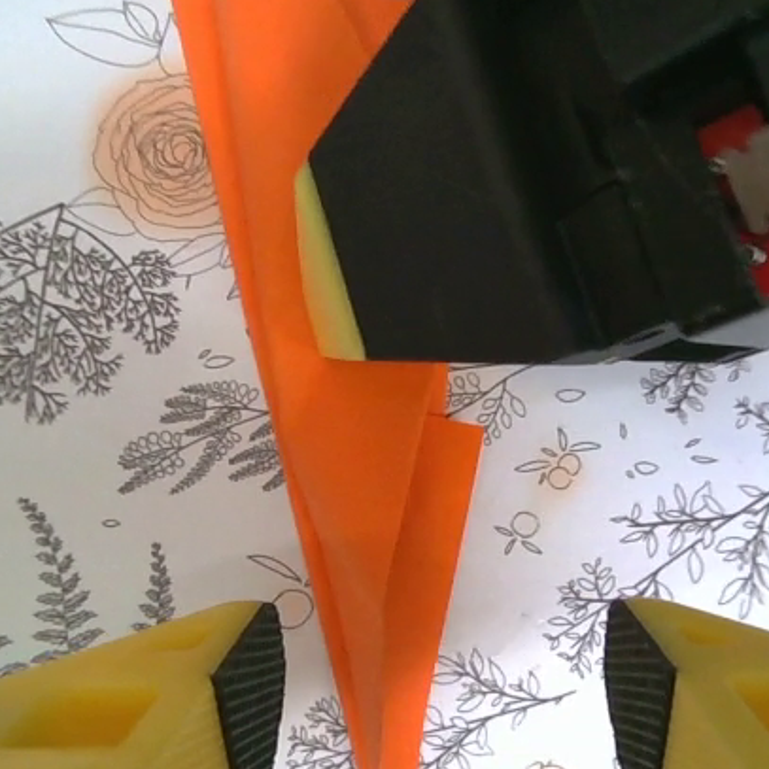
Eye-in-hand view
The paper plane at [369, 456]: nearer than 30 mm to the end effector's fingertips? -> no
